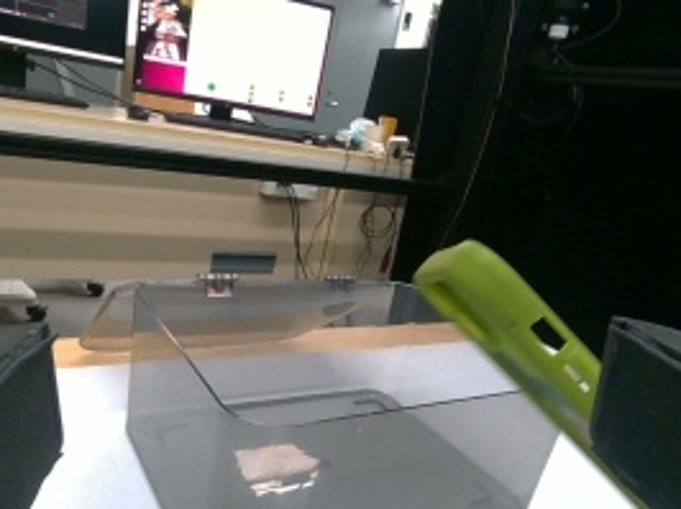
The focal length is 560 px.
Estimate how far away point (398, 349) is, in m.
0.459
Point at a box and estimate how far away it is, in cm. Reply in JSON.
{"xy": [339, 433], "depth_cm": 23.8}
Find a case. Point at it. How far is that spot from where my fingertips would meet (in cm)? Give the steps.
Where the fingertips would meet: pixel (315, 343), depth ≈ 11.4 cm
Case: pixel (505, 318), depth ≈ 15.9 cm
Ahead = object depth - fingertip depth = 15.9 - 11.4 = 4.5 cm
Right of the fingertips ≈ 5.9 cm
Down from the fingertips ≈ -0.4 cm
Distance = sqrt(ahead^2 + right^2 + down^2) = sqrt(4.5^2 + 5.9^2 + (-0.4)^2) = 7.4 cm
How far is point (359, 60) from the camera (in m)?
5.090
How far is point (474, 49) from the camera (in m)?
1.374
